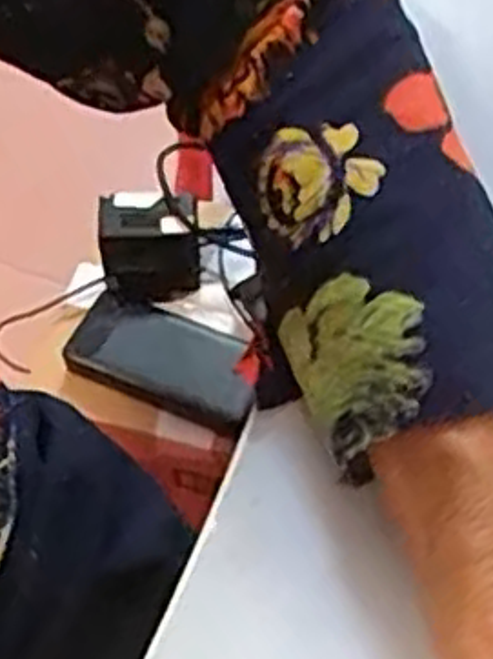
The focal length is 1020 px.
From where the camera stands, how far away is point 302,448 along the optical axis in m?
0.300

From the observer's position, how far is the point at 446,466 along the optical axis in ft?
0.814

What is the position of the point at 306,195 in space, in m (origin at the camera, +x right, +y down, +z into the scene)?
(0.017, -0.038, 0.296)

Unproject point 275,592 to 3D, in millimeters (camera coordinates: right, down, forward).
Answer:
(8, 74, 283)

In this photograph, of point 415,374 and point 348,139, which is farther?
point 348,139

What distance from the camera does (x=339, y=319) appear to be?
0.926 feet

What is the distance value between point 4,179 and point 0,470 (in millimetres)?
490

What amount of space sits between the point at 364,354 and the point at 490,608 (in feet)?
0.267

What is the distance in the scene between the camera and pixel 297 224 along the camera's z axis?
29.6 centimetres

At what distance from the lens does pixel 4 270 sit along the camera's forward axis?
860 millimetres

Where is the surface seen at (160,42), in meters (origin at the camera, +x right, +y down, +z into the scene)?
(-0.025, -0.085, 0.313)

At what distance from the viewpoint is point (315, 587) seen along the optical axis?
28.3 cm

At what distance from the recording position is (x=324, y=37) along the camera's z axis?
311 millimetres

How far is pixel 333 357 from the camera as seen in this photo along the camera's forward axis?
28.6 cm

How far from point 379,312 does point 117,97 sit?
0.128 m

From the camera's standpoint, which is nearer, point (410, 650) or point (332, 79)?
point (410, 650)

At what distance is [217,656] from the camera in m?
0.274

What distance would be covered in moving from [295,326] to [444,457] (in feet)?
0.229

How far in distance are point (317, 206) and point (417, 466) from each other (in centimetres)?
8.3

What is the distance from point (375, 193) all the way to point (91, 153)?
1.996ft
